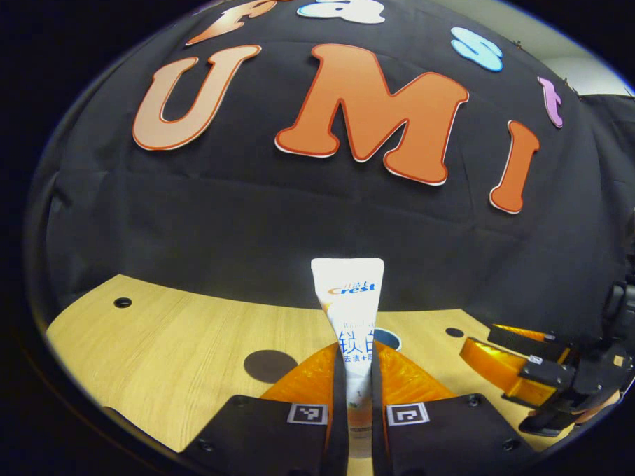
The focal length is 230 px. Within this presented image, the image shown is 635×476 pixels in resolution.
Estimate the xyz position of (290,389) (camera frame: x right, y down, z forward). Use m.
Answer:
(-0.016, 0.079, 0.081)

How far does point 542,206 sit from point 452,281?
0.367 m

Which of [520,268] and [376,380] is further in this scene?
[520,268]

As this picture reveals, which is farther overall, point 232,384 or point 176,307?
point 176,307

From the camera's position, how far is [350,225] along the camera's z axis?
47.5 cm

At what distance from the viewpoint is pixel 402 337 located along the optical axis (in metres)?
0.462

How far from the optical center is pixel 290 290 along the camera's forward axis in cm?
54.9

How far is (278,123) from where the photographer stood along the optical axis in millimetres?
380

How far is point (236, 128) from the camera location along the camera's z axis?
379 mm

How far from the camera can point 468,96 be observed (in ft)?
1.114

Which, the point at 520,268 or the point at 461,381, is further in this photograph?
the point at 520,268

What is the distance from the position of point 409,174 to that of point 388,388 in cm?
44.3

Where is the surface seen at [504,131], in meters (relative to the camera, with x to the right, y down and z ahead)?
(0.460, -0.328, 0.362)

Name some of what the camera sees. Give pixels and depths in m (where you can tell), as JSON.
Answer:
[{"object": "wooden desktop", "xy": [173, 353]}, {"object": "white toothpaste tube", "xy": [351, 311], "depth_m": 0.120}, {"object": "coaster", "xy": [269, 365], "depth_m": 0.356}]

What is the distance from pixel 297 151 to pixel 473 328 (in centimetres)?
71.0

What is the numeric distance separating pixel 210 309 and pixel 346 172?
1.618 feet

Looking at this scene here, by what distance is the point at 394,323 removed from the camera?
1.713 feet

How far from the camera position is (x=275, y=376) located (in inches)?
13.08
